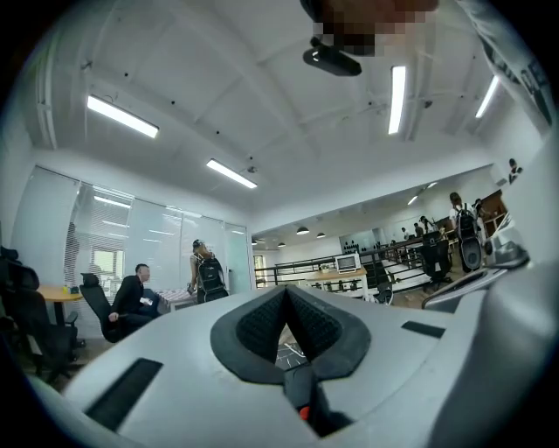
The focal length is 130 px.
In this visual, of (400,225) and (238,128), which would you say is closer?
(238,128)

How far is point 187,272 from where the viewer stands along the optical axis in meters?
2.265

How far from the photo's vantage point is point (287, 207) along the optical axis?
3757mm

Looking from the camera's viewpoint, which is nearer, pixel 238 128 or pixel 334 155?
pixel 238 128

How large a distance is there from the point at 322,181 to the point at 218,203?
9.437 ft

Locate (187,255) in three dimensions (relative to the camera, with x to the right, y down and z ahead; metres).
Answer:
(-2.001, 0.678, 2.376)

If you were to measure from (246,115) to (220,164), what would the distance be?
3.704ft

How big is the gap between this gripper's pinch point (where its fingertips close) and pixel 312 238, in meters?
5.371

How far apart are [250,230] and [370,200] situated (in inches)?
138.86

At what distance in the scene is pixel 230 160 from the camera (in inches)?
112.06

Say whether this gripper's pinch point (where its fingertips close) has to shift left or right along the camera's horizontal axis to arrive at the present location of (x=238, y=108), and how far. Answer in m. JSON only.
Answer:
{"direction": "left", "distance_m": 0.825}

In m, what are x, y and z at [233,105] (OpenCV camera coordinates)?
(-0.894, -2.131, 1.847)

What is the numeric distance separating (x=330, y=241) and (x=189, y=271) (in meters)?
4.666

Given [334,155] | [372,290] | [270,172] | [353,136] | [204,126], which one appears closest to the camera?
[204,126]

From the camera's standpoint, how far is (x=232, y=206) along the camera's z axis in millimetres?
3800

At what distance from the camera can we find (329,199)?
10.519 ft

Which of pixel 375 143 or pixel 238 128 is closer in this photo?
pixel 238 128

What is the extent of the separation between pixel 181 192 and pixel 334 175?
3.756 meters

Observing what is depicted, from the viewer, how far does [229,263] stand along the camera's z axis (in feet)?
11.484

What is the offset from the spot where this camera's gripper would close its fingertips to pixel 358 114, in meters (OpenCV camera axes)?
(1.148, -1.716, 1.405)

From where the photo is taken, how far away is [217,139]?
2.362 m

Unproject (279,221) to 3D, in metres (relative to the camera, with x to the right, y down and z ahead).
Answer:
(-0.111, -0.027, 3.810)

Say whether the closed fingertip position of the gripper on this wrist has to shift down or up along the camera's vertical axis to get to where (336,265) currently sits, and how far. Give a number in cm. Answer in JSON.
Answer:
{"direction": "down", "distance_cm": 73.1}

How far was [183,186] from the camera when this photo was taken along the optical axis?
259.0cm

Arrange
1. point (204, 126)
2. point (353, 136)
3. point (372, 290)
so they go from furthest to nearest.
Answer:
1. point (353, 136)
2. point (372, 290)
3. point (204, 126)

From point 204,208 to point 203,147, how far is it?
1440mm

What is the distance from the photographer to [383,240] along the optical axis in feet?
14.435
